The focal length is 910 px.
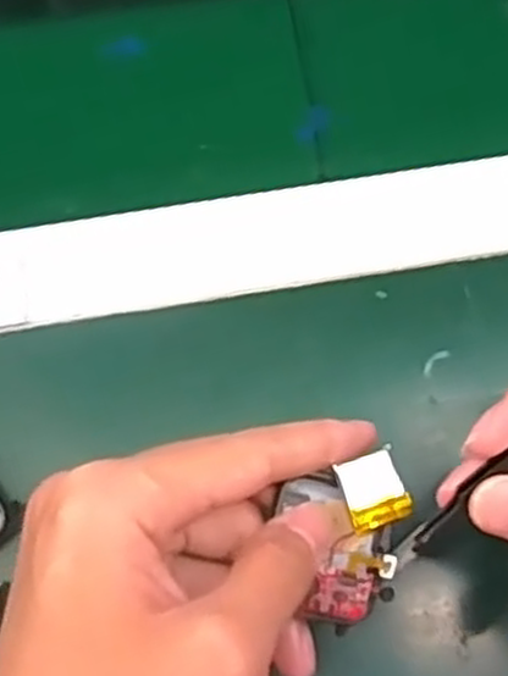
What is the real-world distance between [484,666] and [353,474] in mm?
92

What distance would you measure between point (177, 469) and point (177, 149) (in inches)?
7.28

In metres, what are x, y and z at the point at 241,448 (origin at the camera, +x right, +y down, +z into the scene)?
(-0.003, 0.030, 0.248)

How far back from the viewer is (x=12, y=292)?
1.161 feet

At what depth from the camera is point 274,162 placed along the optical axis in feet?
1.230

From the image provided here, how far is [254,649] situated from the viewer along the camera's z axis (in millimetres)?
216

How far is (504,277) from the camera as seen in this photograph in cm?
34.8

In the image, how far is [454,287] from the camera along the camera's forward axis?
13.60 inches

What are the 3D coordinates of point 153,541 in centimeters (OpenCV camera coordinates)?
(-2.5, 5.2, 22.9)

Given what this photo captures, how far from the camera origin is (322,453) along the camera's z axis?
264 millimetres

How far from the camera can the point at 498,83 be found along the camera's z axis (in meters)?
0.380

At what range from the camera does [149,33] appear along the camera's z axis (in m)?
0.398

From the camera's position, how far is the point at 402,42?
0.394 meters

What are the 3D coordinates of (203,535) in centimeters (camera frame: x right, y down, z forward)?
(-1.5, 6.0, 27.5)

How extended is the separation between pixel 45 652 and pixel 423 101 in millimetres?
263

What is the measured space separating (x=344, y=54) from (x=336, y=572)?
0.226 metres
